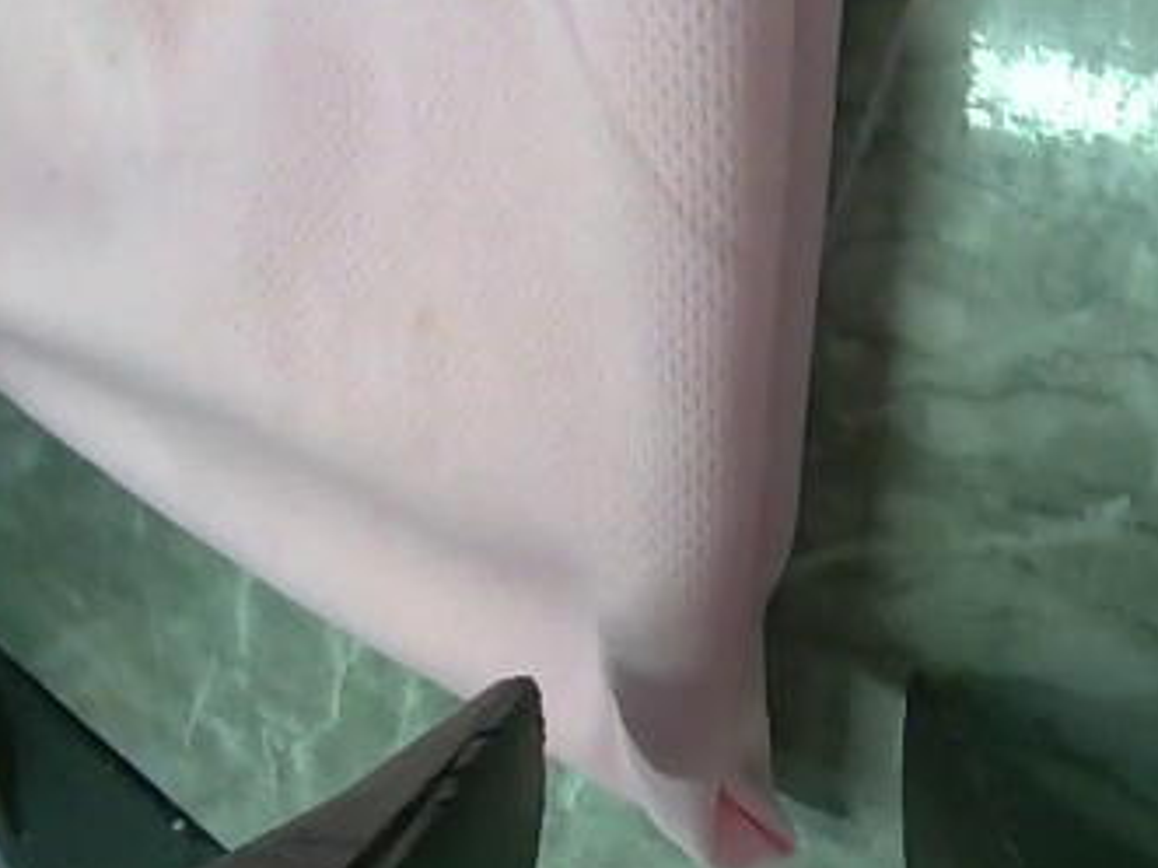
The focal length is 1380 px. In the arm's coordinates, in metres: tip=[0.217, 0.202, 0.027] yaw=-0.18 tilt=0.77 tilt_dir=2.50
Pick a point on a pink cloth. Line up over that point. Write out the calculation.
Pink cloth: at (313, 96)
Going straight down, the gripper lands at: (719, 711)
Error right in the picture ≈ -0.063 m
Error up in the picture ≈ 0.056 m
Picture right, in the arm's axes = (cos(yaw), sin(yaw)) = (cos(-0.18), sin(-0.18)) = (0.984, -0.179)
Picture up, in the arm's axes = (-sin(yaw), cos(yaw)) = (0.179, 0.984)
Move = error right · picture right + error up · picture up = -0.063 · (0.984, -0.179) + 0.056 · (0.179, 0.984) = (-0.052, 0.066) m
Target = tip + move = (0.217, 0.202) + (-0.052, 0.066) = (0.165, 0.268) m
Distance to move = √((-0.052)² + 0.066²) = 0.084 m
Lined up to begin with (within 0.02 m)? 0.084 ≥ 0.02, so no
